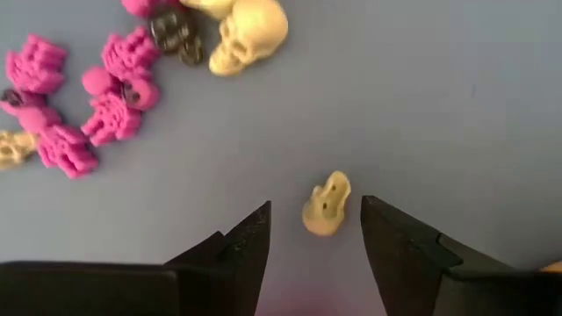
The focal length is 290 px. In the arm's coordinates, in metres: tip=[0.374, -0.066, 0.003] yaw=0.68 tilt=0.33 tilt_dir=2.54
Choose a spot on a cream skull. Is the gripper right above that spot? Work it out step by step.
Cream skull: pixel (255, 27)
Going straight down, the gripper lands at: (309, 210)
Gap right in the image ~ -0.018 m
Gap up in the image ~ 0.066 m
Image right, in the arm's axes = (cos(yaw), sin(yaw)) = (cos(0.68), sin(0.68)) = (0.778, 0.629)
Image up, in the arm's axes = (-sin(yaw), cos(yaw)) = (-0.629, 0.778)
Move = gap right * image right + gap up * image up = -0.018 * (0.778, 0.629) + 0.066 * (-0.629, 0.778) = (-0.056, 0.040) m
Goal = tip + move = (0.374, -0.066) + (-0.056, 0.040) = (0.318, -0.026) m
Length of the move = sqrt((-0.056)**2 + 0.040**2) = 0.069 m
Lined up (within 0.02 m)? 0.069 >= 0.02, so no
